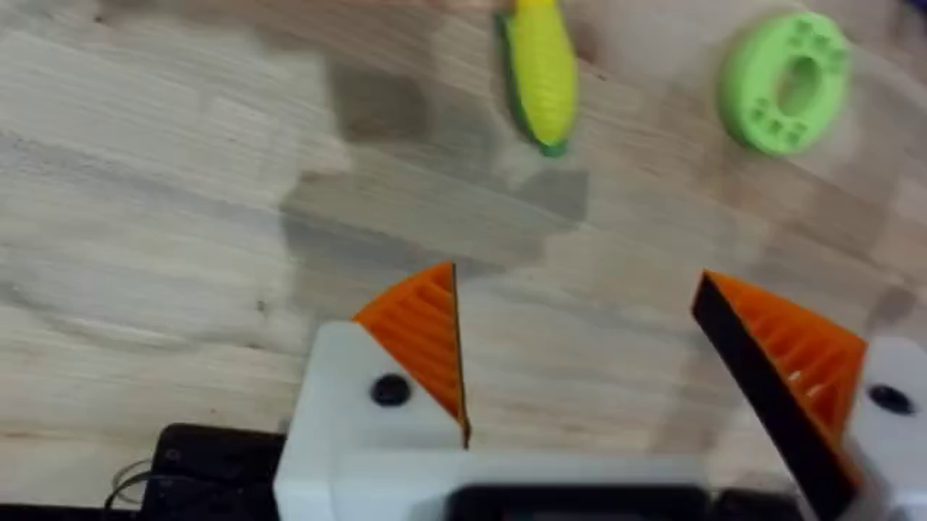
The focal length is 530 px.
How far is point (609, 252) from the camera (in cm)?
37.6
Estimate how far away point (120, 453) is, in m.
0.324
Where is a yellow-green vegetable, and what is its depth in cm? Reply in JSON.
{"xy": [539, 73], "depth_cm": 28.6}
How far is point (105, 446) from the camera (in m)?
0.319
